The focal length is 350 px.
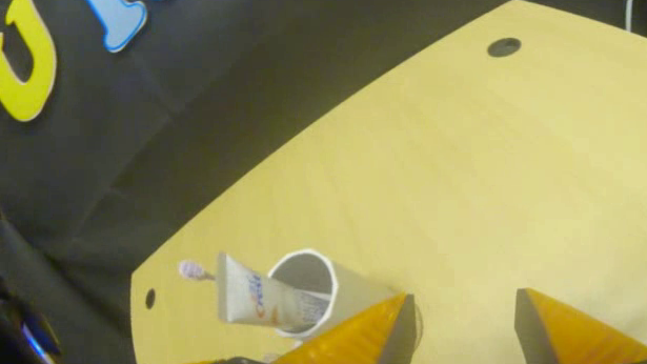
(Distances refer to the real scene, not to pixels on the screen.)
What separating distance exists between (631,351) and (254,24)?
1.982 feet

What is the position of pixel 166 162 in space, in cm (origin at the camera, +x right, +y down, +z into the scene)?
(-33.6, -4.2, 67.0)

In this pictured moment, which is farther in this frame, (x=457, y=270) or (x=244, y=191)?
(x=244, y=191)

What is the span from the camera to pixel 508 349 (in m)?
0.226

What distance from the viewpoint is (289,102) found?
635 millimetres

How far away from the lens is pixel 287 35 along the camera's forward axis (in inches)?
21.10

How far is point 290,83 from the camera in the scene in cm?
60.7

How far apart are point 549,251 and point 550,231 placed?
0.023 metres

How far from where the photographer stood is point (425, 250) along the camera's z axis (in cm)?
34.1

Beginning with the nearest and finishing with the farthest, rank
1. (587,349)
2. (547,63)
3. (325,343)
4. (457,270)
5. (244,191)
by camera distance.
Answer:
(587,349) → (325,343) → (457,270) → (547,63) → (244,191)

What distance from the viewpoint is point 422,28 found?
573mm

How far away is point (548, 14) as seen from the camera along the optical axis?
18.18 inches

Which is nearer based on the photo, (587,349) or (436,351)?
(587,349)

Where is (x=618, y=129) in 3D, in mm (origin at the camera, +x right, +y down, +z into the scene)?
(299, -65, 260)

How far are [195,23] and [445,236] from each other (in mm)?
514

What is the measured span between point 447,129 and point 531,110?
115mm

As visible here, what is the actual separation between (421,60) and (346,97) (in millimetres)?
163

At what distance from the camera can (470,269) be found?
11.61 inches

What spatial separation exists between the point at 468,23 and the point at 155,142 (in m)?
0.676

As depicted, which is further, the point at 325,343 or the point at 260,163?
the point at 260,163

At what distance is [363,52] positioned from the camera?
1.933ft

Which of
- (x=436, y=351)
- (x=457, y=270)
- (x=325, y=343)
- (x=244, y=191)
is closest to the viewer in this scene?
(x=325, y=343)

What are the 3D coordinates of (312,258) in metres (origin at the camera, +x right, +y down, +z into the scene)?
(-0.011, 0.065, 0.263)
